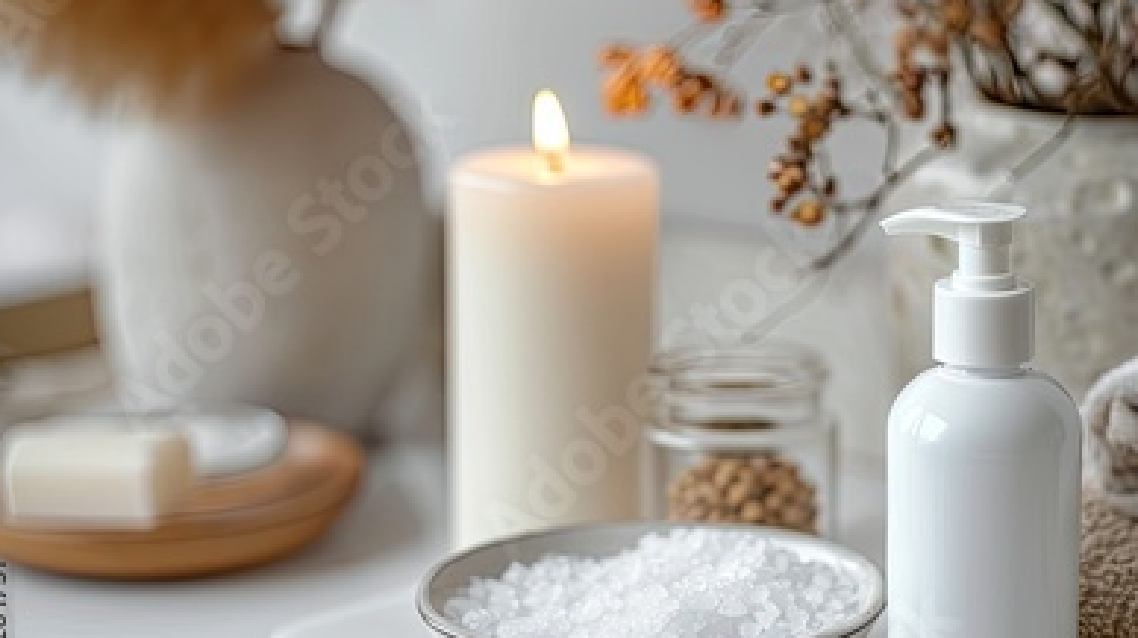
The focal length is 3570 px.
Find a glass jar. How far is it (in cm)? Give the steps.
Pixel: (742, 439)
Edge pixels: (651, 380), (833, 498)
Apparent span = sqrt((833 - 651)^2 + (498 - 380)^2) = 217 px
True span: about 8.3 cm
Distance = focal length * true span / apparent span = 3570 * 8.3 / 217 = 136.5 cm
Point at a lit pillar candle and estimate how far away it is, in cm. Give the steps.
Pixel: (548, 333)
Edge pixels: (536, 527), (560, 110)
Apparent span = sqrt((560 - 536)^2 + (527 - 110)^2) = 418 px
True span: about 15.9 cm
Distance = focal length * true span / apparent span = 3570 * 15.9 / 418 = 135.8 cm
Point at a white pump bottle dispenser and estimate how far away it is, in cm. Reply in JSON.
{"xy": [983, 521], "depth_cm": 113.8}
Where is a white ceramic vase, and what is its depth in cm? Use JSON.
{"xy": [1118, 230], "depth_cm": 129.2}
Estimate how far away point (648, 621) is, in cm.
117.2
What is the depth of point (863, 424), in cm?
153.1
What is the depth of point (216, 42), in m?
1.52
